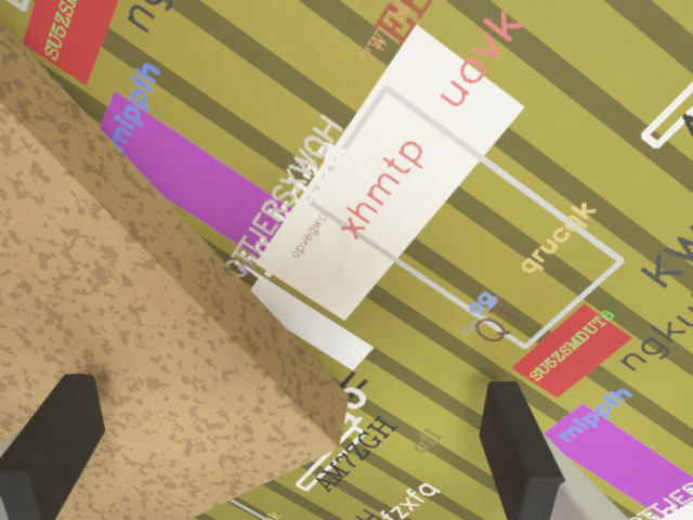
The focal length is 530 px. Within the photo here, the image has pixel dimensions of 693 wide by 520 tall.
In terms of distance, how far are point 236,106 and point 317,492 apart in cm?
14.3

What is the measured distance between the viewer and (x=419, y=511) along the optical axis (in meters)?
0.196

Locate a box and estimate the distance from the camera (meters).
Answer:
(138, 323), 0.142 meters

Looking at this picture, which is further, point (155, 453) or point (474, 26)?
point (155, 453)

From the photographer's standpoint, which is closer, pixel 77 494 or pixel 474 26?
pixel 474 26

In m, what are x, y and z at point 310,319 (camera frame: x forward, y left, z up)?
(0.163, 0.011, -0.018)

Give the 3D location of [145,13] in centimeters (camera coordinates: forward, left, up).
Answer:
(12.8, 4.9, 6.0)

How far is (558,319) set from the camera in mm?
150

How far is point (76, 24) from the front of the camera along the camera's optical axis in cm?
13.2

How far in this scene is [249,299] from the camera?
0.157 meters

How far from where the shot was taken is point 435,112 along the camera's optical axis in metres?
0.129

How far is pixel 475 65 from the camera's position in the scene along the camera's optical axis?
123 millimetres

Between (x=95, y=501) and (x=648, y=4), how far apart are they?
0.215 m

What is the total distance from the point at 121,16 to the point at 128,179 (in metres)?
0.040

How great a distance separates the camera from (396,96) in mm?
129

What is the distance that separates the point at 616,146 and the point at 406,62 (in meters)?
0.054

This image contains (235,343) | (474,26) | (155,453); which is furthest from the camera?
(155,453)

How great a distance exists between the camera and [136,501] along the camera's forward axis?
17.8cm
